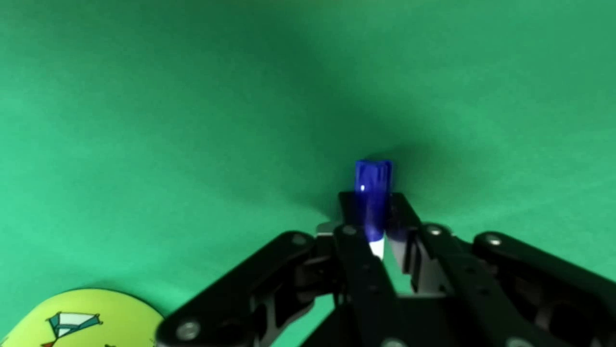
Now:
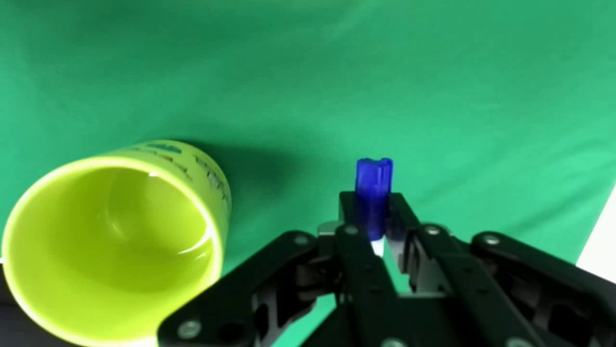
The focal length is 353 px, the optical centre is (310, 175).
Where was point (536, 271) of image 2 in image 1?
on the gripper
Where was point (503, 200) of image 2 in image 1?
out of view
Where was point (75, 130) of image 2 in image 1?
[9, 255]
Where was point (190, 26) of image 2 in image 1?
[196, 192]
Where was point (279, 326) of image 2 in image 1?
on the gripper
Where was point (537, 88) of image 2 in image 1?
out of view
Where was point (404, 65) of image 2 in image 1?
hidden
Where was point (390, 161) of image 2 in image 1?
moved
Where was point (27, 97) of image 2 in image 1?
out of view
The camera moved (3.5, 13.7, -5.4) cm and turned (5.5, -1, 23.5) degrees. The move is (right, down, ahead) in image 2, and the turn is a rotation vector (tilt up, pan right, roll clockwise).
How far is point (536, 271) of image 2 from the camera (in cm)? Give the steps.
Match in image 1: it moves with the camera, so can't triangulate
Depth ≈ 10.3 cm
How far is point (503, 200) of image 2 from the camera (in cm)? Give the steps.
Match in image 1: out of view, so can't triangulate
Depth ≈ 28.5 cm
